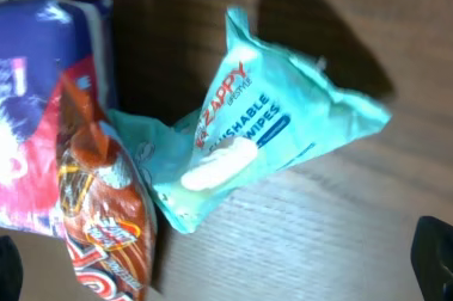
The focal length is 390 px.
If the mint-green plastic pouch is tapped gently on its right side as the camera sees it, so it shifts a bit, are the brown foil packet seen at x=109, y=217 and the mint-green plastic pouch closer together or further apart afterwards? closer together
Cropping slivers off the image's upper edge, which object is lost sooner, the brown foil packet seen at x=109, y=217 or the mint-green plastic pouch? the mint-green plastic pouch
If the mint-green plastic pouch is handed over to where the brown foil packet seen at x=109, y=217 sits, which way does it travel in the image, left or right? left
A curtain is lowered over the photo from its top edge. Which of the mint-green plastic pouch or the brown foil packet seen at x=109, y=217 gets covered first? the mint-green plastic pouch
